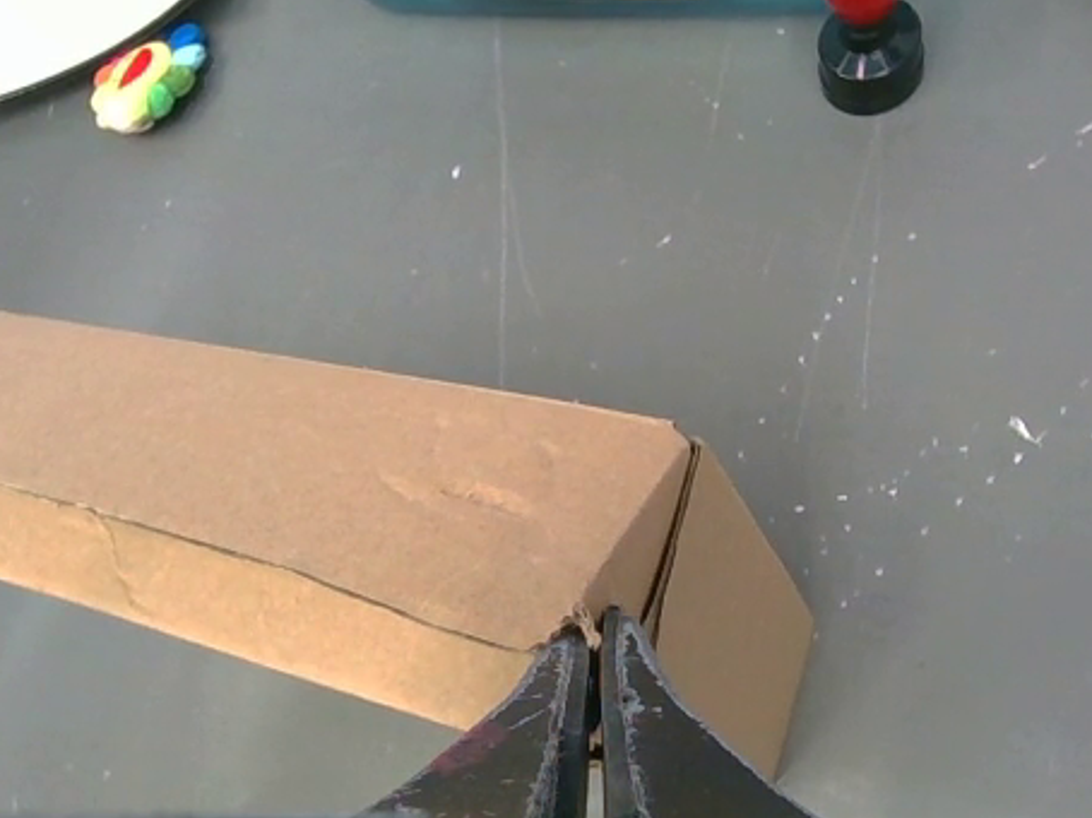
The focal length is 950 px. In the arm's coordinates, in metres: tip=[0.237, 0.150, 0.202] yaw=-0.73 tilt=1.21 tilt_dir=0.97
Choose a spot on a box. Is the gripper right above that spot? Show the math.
Box: at (374, 535)
Spot straight below the gripper: (736, 711)
Offset right in the image ≈ -0.037 m
Offset up in the image ≈ 0.018 m
Image right, in the arm's axes = (cos(yaw), sin(yaw)) = (cos(-0.73), sin(-0.73)) = (0.745, -0.667)
Image up, in the arm's axes = (-sin(yaw), cos(yaw)) = (0.667, 0.745)
Move = offset right · image right + offset up · image up = -0.037 · (0.745, -0.667) + 0.018 · (0.667, 0.745) = (-0.016, 0.038) m
Goal = tip + move = (0.237, 0.150) + (-0.016, 0.038) = (0.221, 0.188) m
Length of the move = √((-0.016)² + 0.038²) = 0.041 m
Lined up (within 0.02 m)? 0.041 ≥ 0.02, so no
